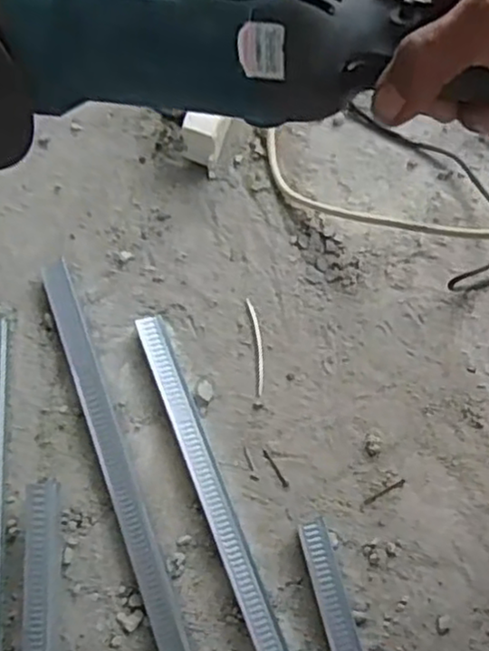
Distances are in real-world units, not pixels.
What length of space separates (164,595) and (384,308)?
1.287 ft

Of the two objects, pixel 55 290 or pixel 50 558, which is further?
pixel 55 290

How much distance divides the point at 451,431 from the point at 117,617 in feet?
1.30

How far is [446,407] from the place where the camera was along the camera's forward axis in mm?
687

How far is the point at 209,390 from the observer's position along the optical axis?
74.0 centimetres

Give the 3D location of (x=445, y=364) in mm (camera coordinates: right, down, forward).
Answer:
(220, 43, 710)

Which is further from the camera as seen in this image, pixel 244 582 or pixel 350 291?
pixel 350 291

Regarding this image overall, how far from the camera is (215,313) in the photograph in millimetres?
783

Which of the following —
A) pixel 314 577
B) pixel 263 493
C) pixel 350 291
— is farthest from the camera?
pixel 350 291

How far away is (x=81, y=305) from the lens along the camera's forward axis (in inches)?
32.01

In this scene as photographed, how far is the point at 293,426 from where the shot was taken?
0.71 m

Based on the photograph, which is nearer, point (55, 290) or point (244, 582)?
point (244, 582)

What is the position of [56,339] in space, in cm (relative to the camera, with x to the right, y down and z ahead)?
(-20.9, 2.3, 79.9)

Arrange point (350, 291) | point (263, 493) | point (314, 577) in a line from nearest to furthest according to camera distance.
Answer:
point (314, 577) → point (263, 493) → point (350, 291)

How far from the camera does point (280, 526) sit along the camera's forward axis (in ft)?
2.18

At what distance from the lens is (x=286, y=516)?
66.6 centimetres

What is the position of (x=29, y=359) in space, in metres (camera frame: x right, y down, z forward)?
(-0.237, 0.046, 0.789)

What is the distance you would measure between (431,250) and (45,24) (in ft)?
1.72

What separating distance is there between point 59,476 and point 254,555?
22.8cm

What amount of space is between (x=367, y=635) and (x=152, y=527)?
9.72 inches

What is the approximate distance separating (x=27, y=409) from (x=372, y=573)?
0.41 m

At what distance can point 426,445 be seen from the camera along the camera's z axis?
0.67m

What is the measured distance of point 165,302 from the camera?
2.612 ft
